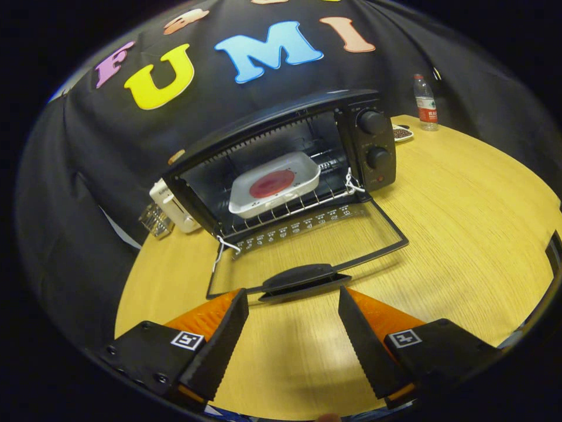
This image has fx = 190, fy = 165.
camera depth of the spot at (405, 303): 6 in.
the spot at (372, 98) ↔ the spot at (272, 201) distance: 8 in.
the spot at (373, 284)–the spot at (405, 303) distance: 2 in.
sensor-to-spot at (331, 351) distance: 5 in.
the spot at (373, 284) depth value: 7 in.
